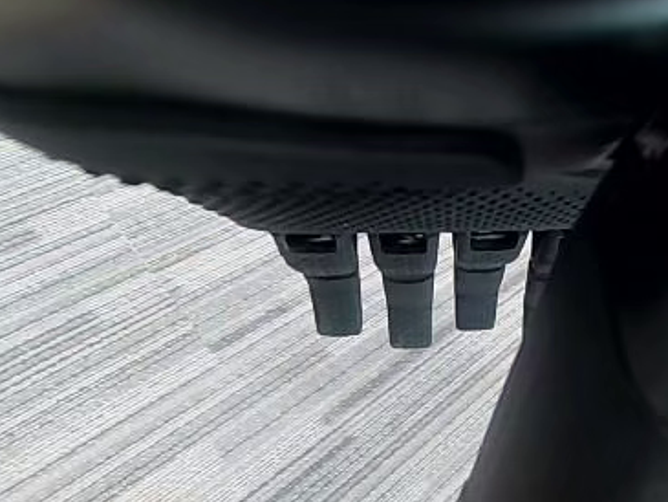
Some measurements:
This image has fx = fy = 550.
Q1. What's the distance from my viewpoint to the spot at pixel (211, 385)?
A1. That's 603 millimeters.

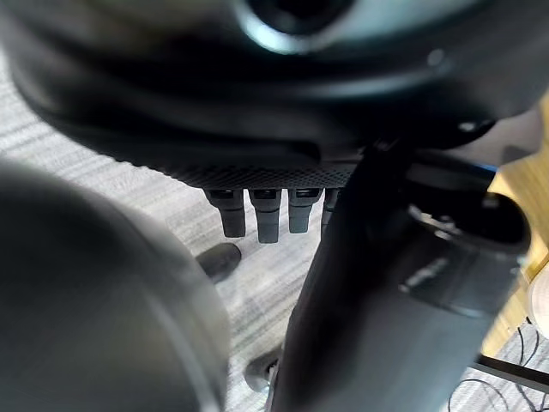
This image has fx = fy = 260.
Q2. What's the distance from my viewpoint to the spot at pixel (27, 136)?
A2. That's 484 millimeters.

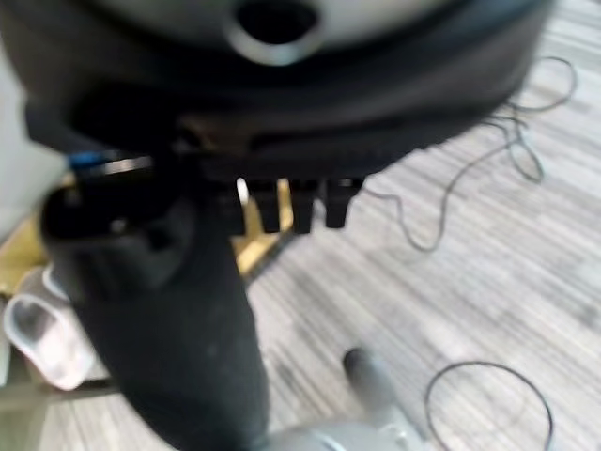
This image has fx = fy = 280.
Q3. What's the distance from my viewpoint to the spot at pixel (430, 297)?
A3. That's 537 millimeters.

